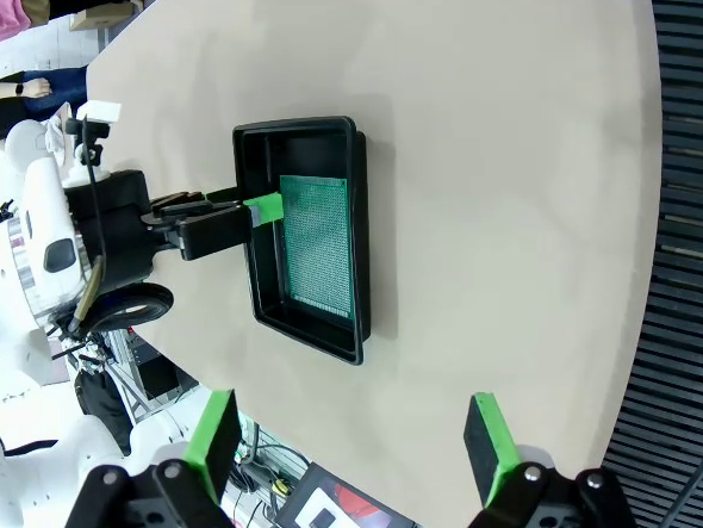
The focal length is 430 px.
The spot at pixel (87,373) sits 1.778 metres from the camera.
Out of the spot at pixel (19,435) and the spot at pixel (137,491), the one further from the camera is the spot at pixel (19,435).
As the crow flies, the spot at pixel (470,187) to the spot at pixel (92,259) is 0.263 metres.
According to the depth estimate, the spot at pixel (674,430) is 0.178 metres from the camera.
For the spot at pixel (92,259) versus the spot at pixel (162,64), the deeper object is the spot at pixel (162,64).
